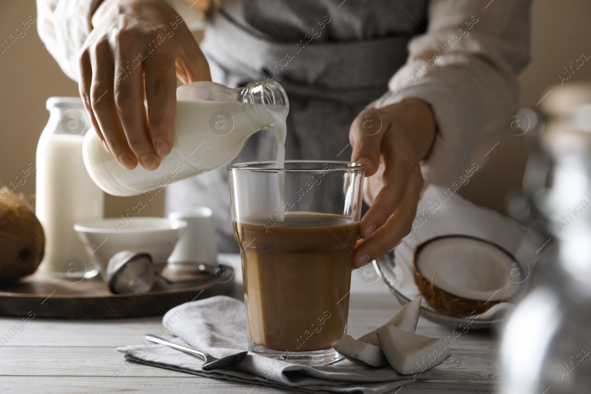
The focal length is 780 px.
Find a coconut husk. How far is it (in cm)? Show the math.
Pixel: (444, 296)
Opposite edges: (412, 263), (471, 314)
Size in pixels = √((471 - 412)² + (314 - 263)²) = 78 px
True size ≈ 6.0 cm
Depth = focal length · true size / size in pixels = 780 · 6.0 / 78 = 60.0 cm
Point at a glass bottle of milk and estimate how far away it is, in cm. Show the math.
Pixel: (198, 136)
Opposite edges: (95, 181), (286, 95)
Size in pixels = √((286 - 95)² + (181 - 95)²) = 209 px
True size ≈ 15.4 cm
Depth = focal length · true size / size in pixels = 780 · 15.4 / 209 = 57.5 cm
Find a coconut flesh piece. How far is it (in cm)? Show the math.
Pixel: (463, 274)
Opposite edges: (413, 269), (517, 284)
Size in pixels = √((517 - 413)² + (284 - 269)²) = 105 px
True size ≈ 8.2 cm
Depth = focal length · true size / size in pixels = 780 · 8.2 / 105 = 60.9 cm
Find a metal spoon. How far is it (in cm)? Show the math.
Pixel: (202, 355)
Opposite edges: (143, 337), (242, 360)
Size in pixels = √((242 - 143)² + (360 - 337)²) = 102 px
True size ≈ 6.6 cm
Depth = focal length · true size / size in pixels = 780 · 6.6 / 102 = 50.5 cm
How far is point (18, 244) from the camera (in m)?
0.69
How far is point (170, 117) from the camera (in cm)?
55.1
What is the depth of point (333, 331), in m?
0.54
